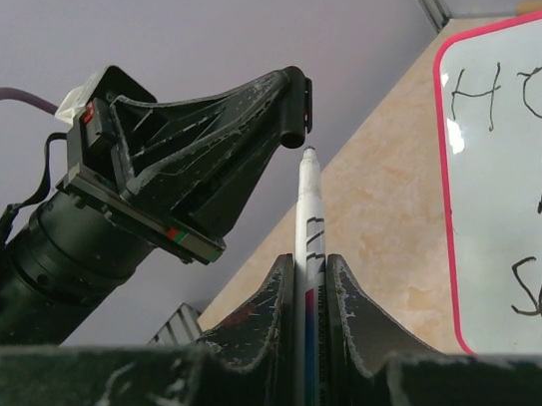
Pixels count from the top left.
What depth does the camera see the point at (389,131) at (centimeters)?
about 68.4cm
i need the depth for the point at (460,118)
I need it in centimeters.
about 33.3cm
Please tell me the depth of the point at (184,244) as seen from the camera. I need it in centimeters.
about 21.7cm
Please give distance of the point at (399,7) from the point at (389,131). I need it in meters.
about 0.274m
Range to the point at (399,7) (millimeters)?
about 784mm
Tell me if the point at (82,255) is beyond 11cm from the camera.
yep
